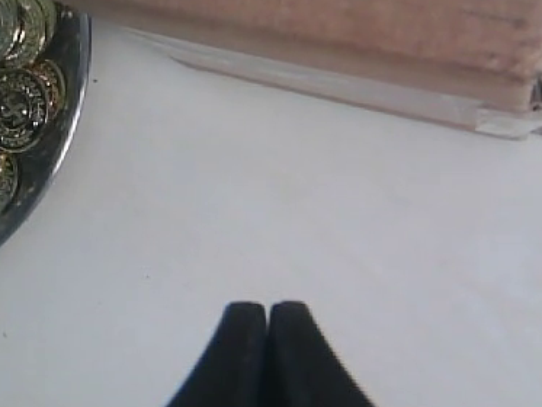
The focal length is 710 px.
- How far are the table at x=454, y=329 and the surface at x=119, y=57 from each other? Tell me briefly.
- approx 0.166 m
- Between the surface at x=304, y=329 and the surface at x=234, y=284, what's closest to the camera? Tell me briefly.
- The surface at x=304, y=329 is nearer.
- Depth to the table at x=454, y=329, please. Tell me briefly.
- Estimated at 0.245 m.
